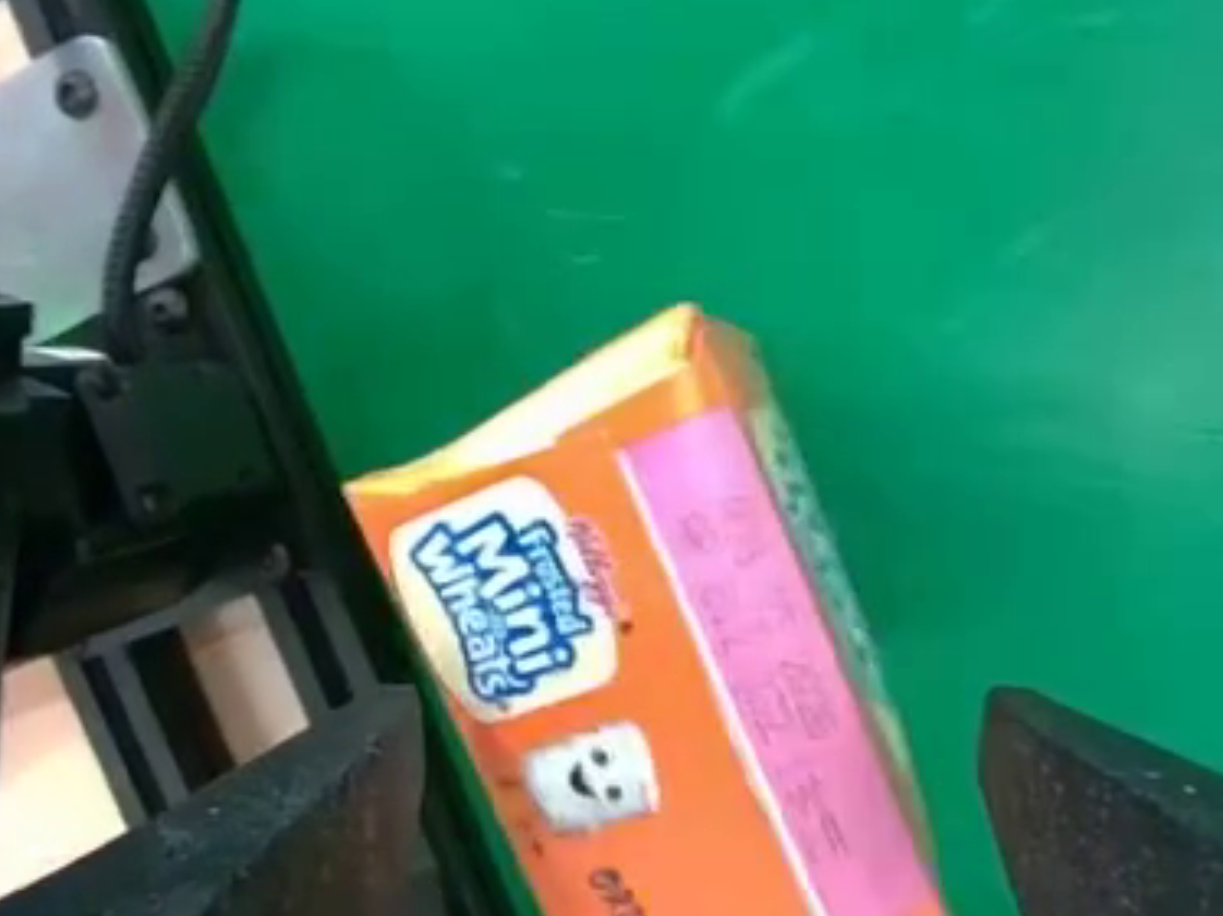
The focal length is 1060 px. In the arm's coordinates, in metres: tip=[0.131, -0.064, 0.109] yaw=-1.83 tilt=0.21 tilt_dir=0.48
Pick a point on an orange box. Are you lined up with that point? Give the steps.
Orange box: pixel (603, 541)
Spot straight below the gripper: (705, 730)
Gap right in the picture ≈ -0.009 m
Gap up in the picture ≈ 0.021 m
Picture right, in the arm's axes = (cos(yaw), sin(yaw)) = (cos(-1.83), sin(-1.83)) = (-0.256, -0.967)
Picture up, in the arm's axes = (-sin(yaw), cos(yaw)) = (0.967, -0.256)
Move = gap right × picture right + gap up × picture up = -0.009 × (-0.256, -0.967) + 0.021 × (0.967, -0.256) = (0.023, 0.003) m
New position = tip + move = (0.131, -0.064) + (0.023, 0.003) = (0.154, -0.061) m
Length of the move = √(0.023² + 0.003²) = 0.023 m
Lined up (within 0.02 m)? 0.023 ≥ 0.02, so no
